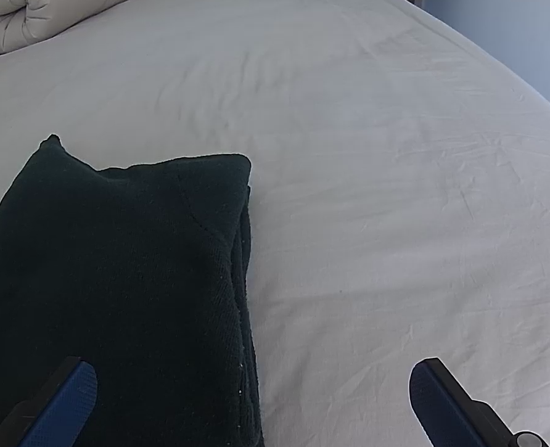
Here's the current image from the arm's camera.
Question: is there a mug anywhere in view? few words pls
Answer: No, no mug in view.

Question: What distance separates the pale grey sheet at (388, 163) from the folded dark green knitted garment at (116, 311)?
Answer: roughly 28.3 cm

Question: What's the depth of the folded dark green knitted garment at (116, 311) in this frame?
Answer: roughly 22.4 cm

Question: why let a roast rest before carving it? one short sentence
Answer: Resting helps the meat hold onto its juices when it's cut.

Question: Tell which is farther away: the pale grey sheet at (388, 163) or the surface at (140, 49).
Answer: the surface at (140, 49)

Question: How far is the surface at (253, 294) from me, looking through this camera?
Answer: roughly 25.7 cm

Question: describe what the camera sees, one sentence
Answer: A folded dark green cloth item lies on a pale sheet, with the gripper's two fingertips showing at the bottom of the frame.

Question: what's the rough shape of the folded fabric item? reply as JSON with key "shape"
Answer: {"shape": "rectangular"}

